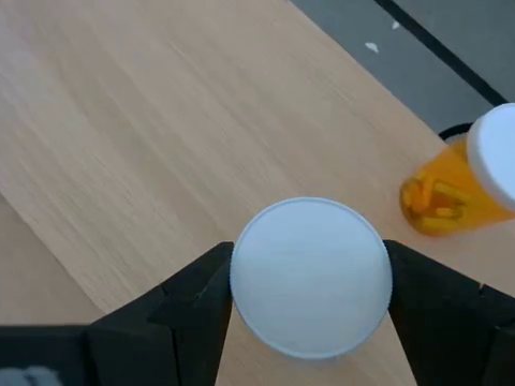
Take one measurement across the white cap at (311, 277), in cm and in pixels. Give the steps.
Actual size ≈ 4.5 cm
Endpoints: (311, 197), (311, 359)
Size in pixels = 359 − 197 = 162 px
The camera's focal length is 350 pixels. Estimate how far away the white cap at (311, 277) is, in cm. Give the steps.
Distance from the camera = focal length × actual size / size in pixels = 350 × 4.5 / 162 = 9.7 cm
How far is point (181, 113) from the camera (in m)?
0.18
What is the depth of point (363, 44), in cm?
138.1
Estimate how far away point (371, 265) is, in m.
0.10
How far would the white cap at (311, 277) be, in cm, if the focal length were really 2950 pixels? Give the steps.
Distance from the camera = focal length × actual size / size in pixels = 2950 × 4.5 / 162 = 81.9 cm
